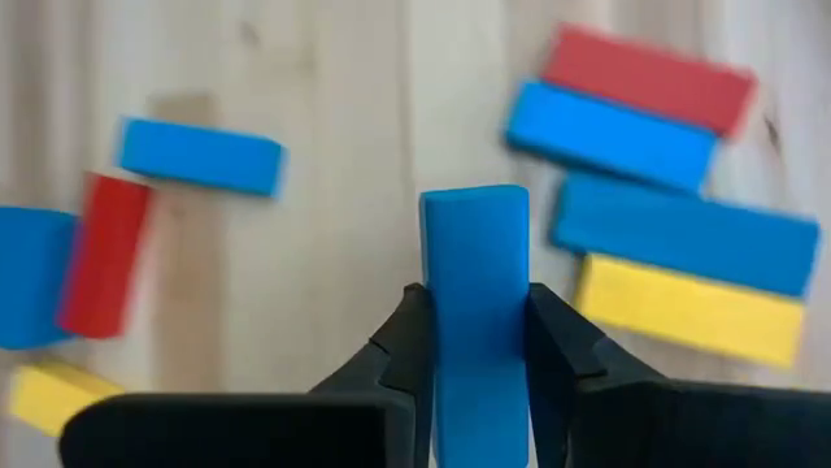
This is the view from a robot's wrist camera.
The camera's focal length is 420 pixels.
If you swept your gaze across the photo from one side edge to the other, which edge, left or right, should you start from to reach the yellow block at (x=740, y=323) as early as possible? right
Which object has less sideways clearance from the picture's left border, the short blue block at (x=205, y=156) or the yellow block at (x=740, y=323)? the short blue block
